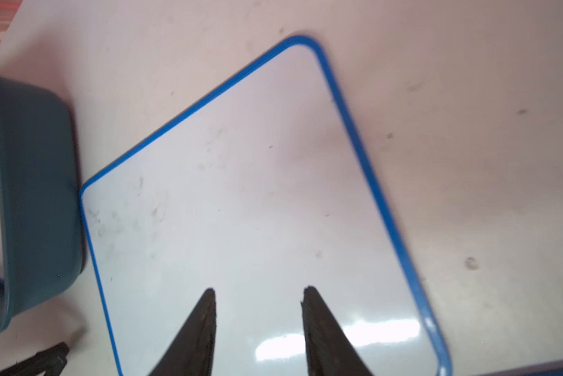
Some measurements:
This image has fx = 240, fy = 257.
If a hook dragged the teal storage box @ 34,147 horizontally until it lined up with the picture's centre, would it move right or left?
Right
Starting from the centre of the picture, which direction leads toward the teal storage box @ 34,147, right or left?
Left
